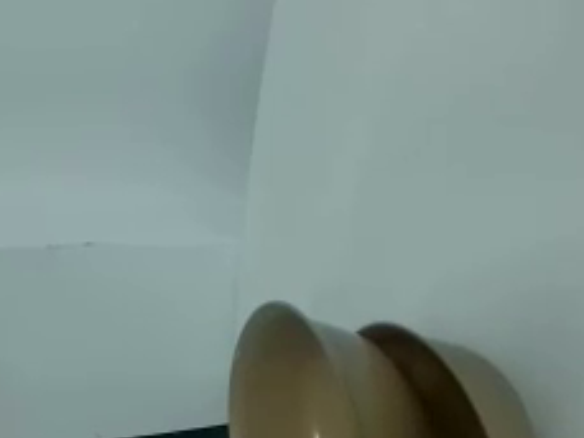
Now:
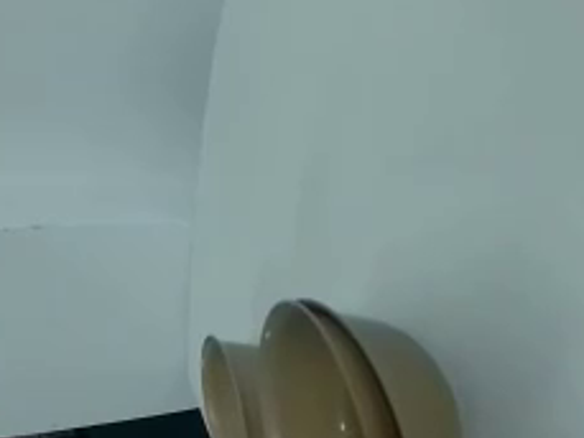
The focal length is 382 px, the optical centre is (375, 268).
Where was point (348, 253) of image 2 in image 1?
[411, 275]
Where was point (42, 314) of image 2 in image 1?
[91, 328]
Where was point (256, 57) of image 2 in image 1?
[308, 80]
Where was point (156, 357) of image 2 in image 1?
[201, 369]
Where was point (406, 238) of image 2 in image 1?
[475, 261]
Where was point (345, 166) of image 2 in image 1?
[408, 190]
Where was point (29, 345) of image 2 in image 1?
[77, 358]
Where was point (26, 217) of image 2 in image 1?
[78, 235]
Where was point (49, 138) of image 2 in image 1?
[99, 158]
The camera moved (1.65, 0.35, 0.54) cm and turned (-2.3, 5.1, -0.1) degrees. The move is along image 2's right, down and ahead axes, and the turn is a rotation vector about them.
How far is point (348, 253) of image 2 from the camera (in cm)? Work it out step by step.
In image 1: (411, 275)
Lens distortion: small
Without the rotation = (411, 275) rotated by (2.3, -5.1, 0.1) degrees = (377, 260)
Shift in x = 377 - 348 = 29 px
Pixels from centre = 377 - 375 = 2 px
Depth = (focal length × move right - pixels from centre × move ahead) / shift = (382 × 1.65 - 2 × 0.54) / 29 = (630.3 - 1.08) / 29 = 629.22 / 29 = 21.7 cm
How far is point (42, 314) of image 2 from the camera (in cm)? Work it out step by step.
In image 1: (91, 328)
Lens distortion: too large to triangulate
Depth ≈ 43.9 cm
